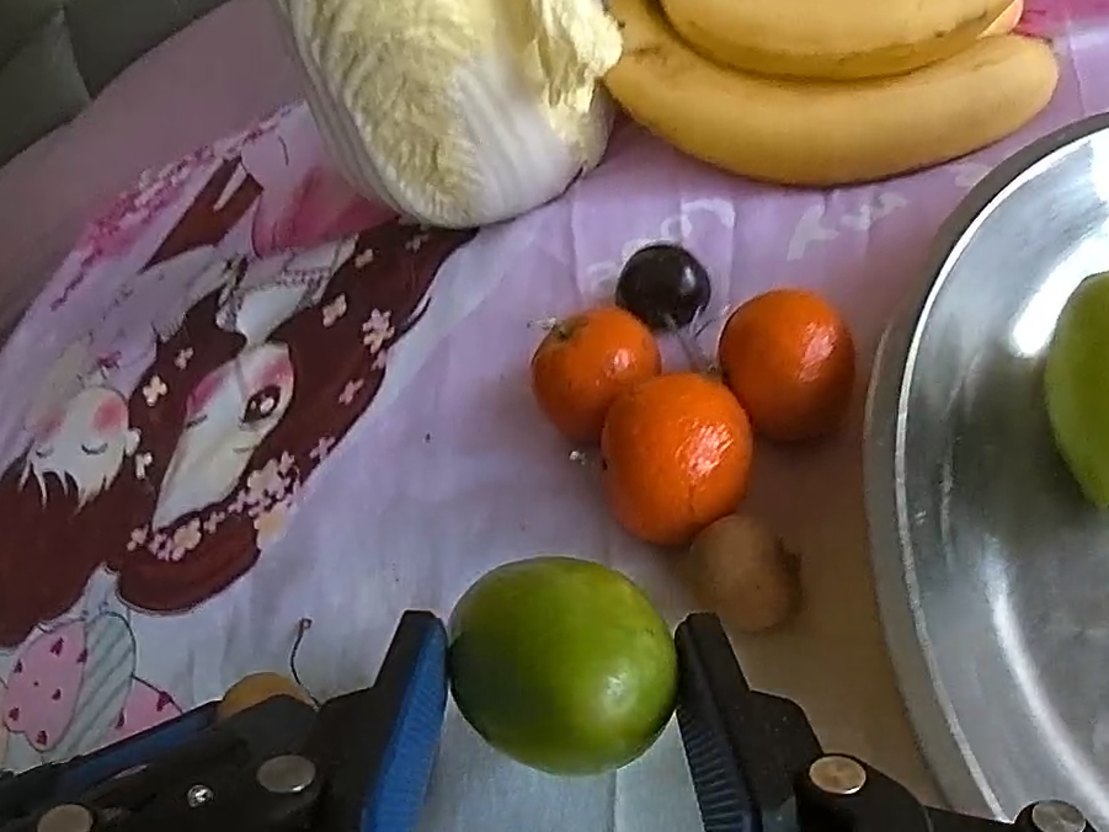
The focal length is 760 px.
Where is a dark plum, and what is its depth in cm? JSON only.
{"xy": [664, 288], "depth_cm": 21.7}
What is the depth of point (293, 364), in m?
0.30
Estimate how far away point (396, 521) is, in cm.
22.9
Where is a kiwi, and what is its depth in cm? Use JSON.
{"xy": [741, 571], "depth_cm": 15.7}
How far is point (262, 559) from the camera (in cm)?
24.6
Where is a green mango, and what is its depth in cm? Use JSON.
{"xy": [565, 664], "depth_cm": 10.1}
